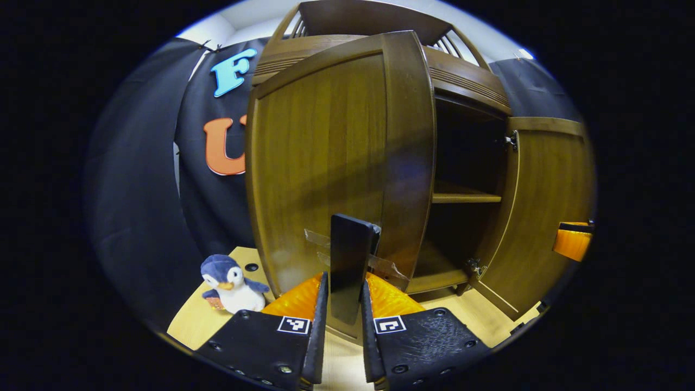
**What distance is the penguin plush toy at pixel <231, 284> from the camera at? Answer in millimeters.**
Approx. 262 millimeters.

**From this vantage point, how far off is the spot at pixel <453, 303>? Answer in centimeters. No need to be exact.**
Approx. 35 centimeters.

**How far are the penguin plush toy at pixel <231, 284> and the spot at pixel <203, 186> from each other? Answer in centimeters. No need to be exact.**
Approx. 54 centimeters.

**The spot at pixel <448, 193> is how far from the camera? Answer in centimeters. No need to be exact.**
Approx. 28 centimeters.

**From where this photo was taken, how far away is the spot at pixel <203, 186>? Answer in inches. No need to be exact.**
Approx. 22 inches.

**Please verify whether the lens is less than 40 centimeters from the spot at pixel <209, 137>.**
No.

